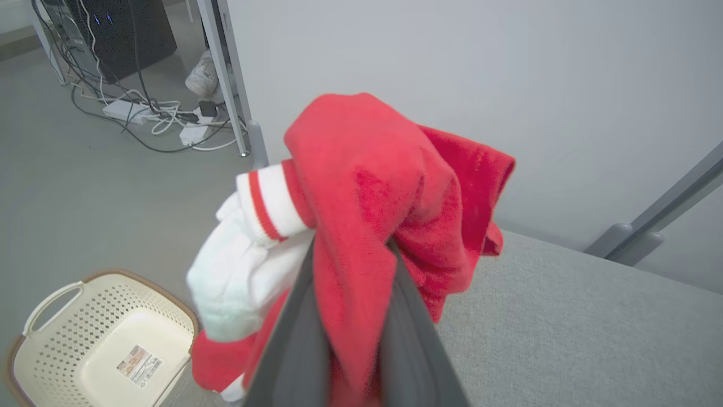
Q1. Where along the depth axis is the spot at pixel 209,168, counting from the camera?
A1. The spot at pixel 209,168 has a depth from the camera of 40.5 inches.

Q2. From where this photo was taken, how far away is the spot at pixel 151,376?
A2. The range from the camera to the spot at pixel 151,376 is 21.8 inches.

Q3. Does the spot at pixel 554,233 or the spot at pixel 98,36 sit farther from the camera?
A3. Out of the spot at pixel 554,233 and the spot at pixel 98,36, the one further from the camera is the spot at pixel 98,36.

